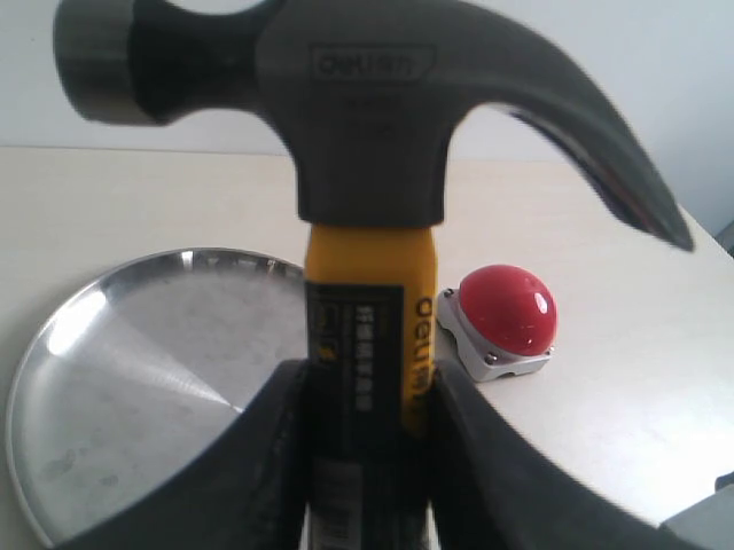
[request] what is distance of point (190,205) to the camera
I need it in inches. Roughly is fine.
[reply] 20 inches.
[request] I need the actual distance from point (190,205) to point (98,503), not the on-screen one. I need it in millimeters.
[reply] 262 millimeters.
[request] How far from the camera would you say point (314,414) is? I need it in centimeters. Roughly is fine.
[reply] 10 centimeters.
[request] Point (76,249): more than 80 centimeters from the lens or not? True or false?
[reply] False.
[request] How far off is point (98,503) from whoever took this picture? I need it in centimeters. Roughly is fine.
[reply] 32 centimeters.
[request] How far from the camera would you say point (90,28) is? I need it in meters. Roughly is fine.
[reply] 0.08 meters.
